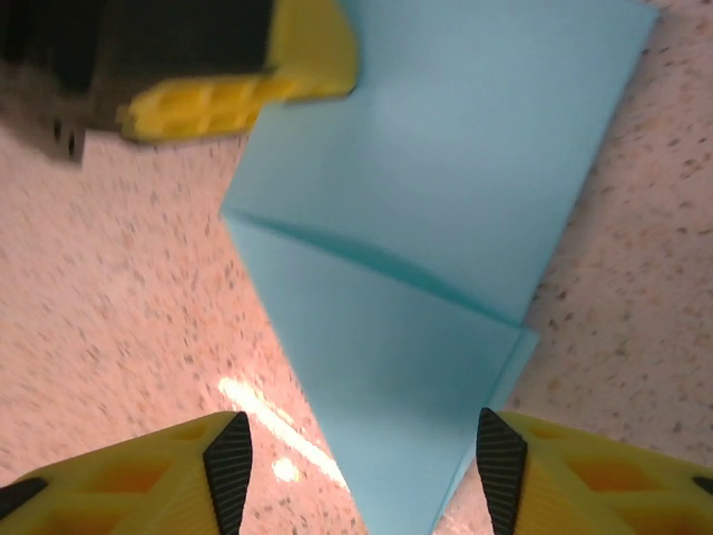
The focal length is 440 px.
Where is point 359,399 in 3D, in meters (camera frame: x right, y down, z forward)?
(0.000, 0.040, 0.136)

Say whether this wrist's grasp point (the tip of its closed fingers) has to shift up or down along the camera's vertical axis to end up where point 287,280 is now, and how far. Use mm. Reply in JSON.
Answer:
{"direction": "up", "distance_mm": 32}

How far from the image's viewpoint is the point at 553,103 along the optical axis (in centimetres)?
13.0

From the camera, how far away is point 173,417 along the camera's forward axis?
7.40 inches

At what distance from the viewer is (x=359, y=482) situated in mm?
140

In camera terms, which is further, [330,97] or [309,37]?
[330,97]

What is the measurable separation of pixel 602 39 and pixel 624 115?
0.094ft

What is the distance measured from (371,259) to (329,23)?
2.57 inches

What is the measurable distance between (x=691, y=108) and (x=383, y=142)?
9.9cm

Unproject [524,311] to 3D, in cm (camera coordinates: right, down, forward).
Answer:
(5.1, 1.2, 13.3)

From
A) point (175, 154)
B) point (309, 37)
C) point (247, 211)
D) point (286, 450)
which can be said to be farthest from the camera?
point (175, 154)

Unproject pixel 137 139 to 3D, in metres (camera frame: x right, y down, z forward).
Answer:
(-0.061, -0.036, 0.119)

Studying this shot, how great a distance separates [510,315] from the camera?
5.24 inches

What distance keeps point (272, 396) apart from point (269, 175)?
91 mm

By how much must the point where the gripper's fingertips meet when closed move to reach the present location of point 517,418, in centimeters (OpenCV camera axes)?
(2.9, -0.6, -0.9)

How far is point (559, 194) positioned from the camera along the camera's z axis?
0.428 feet

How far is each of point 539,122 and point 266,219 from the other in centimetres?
8.7

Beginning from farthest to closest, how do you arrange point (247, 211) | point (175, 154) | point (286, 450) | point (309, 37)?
1. point (175, 154)
2. point (286, 450)
3. point (247, 211)
4. point (309, 37)

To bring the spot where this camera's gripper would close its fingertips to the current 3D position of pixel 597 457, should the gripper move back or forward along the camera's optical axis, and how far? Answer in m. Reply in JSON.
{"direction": "back", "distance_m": 0.024}

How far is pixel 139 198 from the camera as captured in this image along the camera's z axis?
8.09 inches

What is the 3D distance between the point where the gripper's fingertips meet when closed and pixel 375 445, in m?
0.049

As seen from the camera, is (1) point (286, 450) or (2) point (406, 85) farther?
(1) point (286, 450)

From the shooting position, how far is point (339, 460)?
139 millimetres

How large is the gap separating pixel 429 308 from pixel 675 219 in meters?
0.083

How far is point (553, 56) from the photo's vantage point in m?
0.129

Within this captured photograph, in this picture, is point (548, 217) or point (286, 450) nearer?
point (548, 217)

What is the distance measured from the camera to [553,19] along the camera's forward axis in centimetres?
12.9
